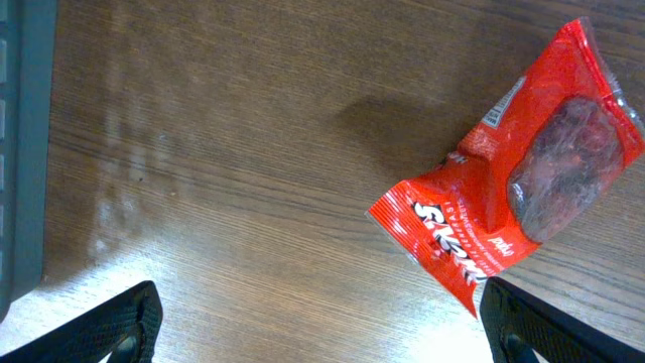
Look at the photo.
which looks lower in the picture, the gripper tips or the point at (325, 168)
The gripper tips are lower in the picture.
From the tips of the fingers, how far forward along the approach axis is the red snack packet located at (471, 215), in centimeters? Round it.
Something like 8 centimeters.
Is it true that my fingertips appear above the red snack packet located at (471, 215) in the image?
No.
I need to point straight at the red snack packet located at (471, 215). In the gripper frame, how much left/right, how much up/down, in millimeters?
The gripper should go 83 millimeters to the right and 24 millimeters down.
